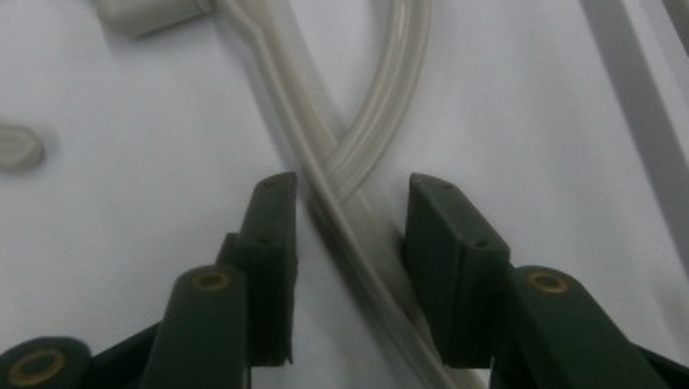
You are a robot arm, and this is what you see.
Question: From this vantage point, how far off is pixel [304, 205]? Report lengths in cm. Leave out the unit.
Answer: 9.4

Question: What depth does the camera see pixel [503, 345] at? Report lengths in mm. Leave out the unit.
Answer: 72

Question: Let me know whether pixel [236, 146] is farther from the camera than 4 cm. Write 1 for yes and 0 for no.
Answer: 1

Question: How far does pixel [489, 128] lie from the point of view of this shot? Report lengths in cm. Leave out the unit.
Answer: 9.7

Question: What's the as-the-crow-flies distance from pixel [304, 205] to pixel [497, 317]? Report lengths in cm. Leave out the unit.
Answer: 4.3

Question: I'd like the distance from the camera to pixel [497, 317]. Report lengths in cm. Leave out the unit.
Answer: 7.4

